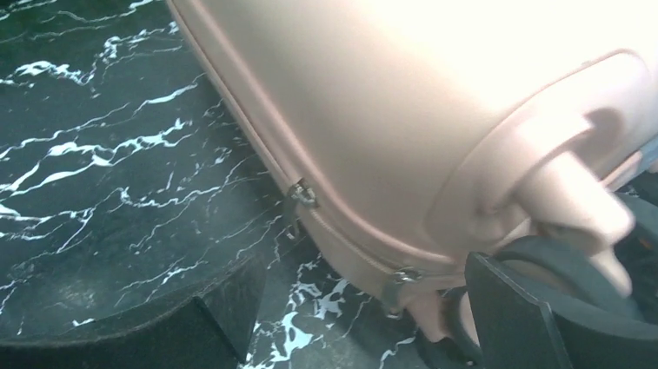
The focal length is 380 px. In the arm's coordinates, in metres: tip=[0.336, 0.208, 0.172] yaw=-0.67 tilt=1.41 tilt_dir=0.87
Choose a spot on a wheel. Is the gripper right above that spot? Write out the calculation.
Wheel: at (447, 343)
Spot straight below the gripper: (334, 342)
Offset right in the picture ≈ 0.078 m
Offset up in the picture ≈ -0.006 m
Picture right, in the arm's axes = (cos(yaw), sin(yaw)) = (cos(-0.67), sin(-0.67)) = (0.784, -0.621)
Picture up, in the arm's axes = (-sin(yaw), cos(yaw)) = (0.621, 0.784)
Move = offset right × picture right + offset up × picture up = 0.078 × (0.784, -0.621) + (-0.006) × (0.621, 0.784) = (0.057, -0.053) m
New position = tip + move = (0.336, 0.208) + (0.057, -0.053) = (0.393, 0.155) m
Length of the move = √(0.057² + (-0.053)²) = 0.078 m
Lined up (within 0.02 m)? 0.078 ≥ 0.02, so no
